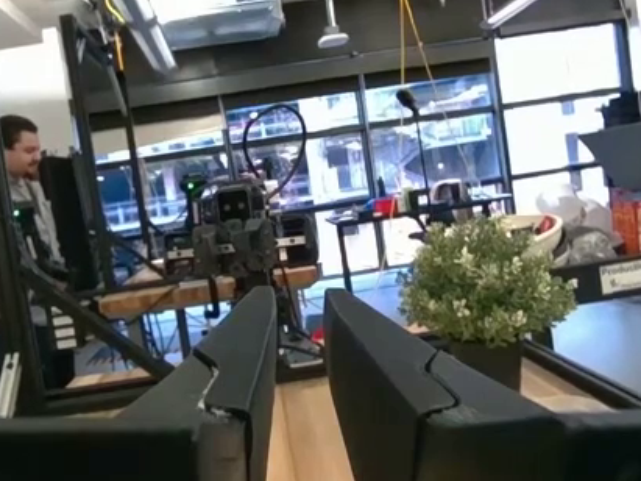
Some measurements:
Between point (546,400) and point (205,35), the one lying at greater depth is point (205,35).
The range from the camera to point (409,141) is 4.78 m.
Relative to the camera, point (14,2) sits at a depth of 3.44 m.
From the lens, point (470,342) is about 0.59 m away.
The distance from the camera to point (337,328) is 0.09 m.
